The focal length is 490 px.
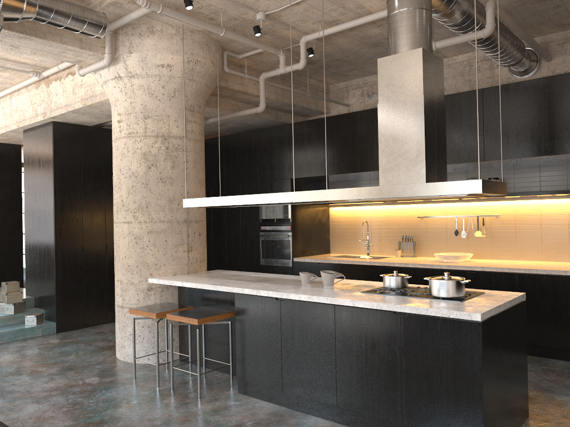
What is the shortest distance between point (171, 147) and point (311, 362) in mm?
2907

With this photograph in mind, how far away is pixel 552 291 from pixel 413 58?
318 cm

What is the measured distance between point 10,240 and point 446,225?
7.48 metres

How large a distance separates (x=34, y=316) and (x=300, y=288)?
4460 mm

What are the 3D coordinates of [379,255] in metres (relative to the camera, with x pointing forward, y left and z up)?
(7.73, -1.49, -0.66)

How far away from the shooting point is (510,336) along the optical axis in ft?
11.4

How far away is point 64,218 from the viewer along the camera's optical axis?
7.11 m

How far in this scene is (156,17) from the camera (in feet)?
16.7

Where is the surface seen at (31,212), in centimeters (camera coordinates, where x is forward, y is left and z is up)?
(748, 384, 1)

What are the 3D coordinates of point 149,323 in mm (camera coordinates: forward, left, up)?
(5420, 1488, -1213)

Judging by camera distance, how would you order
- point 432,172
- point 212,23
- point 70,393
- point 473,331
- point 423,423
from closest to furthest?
point 473,331, point 423,423, point 432,172, point 70,393, point 212,23

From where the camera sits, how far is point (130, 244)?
5.47 meters

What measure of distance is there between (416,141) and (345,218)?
457cm

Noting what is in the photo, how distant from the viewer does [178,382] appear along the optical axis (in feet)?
15.6

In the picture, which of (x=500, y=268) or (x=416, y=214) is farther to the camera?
(x=416, y=214)

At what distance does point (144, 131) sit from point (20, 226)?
4.98 metres

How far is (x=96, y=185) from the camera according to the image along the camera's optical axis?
7490 millimetres

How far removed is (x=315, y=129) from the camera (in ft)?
23.8

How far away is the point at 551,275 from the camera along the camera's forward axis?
5249mm

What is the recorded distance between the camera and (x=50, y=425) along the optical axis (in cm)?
381

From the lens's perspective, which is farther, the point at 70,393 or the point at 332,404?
the point at 70,393

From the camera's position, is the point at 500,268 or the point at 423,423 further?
the point at 500,268

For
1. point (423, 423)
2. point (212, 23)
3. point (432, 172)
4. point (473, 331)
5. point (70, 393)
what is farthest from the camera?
point (212, 23)
